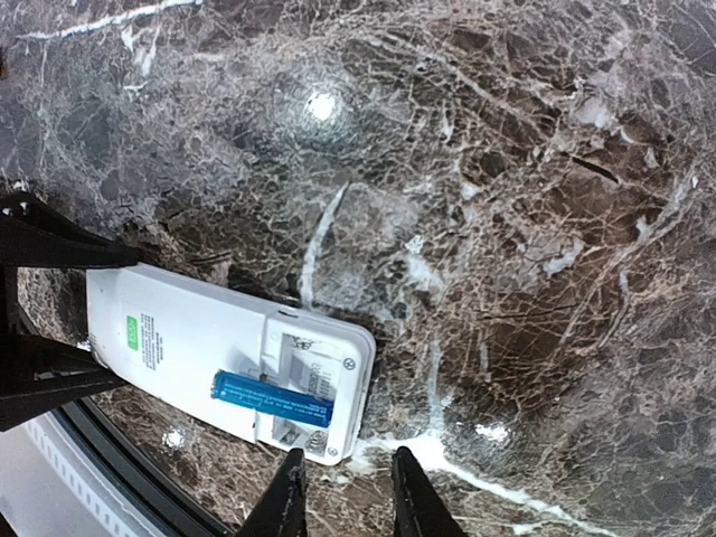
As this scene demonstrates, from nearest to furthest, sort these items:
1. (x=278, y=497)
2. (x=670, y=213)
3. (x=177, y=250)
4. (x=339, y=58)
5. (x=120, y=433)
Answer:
(x=278, y=497) < (x=670, y=213) < (x=339, y=58) < (x=177, y=250) < (x=120, y=433)

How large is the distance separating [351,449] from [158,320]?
90mm

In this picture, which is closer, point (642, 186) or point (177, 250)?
point (642, 186)

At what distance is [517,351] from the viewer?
0.116 m

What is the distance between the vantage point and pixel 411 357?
12.8 centimetres

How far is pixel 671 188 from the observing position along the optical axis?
0.094 metres

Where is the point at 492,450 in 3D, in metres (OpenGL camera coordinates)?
(0.053, -0.065, -0.122)

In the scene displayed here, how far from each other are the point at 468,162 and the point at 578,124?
40 millimetres

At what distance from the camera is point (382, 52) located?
0.391 ft

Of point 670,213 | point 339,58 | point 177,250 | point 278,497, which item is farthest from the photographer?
point 177,250

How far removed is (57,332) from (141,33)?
0.189m

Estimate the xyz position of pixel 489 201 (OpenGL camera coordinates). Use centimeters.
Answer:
(4.5, 2.1, -11.5)

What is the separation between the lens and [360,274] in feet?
0.428

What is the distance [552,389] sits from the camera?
0.373 ft

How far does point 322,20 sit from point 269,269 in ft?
0.320

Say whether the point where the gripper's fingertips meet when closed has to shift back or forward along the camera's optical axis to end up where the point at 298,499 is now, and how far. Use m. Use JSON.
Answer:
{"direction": "back", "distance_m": 0.021}

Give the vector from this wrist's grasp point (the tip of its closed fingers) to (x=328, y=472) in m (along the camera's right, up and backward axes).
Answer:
(-0.008, -0.032, -0.050)

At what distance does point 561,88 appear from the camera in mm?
102

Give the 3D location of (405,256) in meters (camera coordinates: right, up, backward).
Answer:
(0.019, 0.004, -0.125)

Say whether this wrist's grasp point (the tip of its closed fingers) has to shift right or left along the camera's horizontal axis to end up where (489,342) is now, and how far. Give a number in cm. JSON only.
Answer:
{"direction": "right", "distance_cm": 4.6}

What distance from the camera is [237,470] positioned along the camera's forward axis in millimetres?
159

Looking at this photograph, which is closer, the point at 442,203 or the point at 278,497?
the point at 278,497

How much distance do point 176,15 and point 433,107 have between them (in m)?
0.135

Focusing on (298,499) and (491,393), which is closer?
(298,499)

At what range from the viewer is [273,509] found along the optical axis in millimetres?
64

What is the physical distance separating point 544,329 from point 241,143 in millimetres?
129

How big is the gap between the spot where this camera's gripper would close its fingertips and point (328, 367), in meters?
0.037
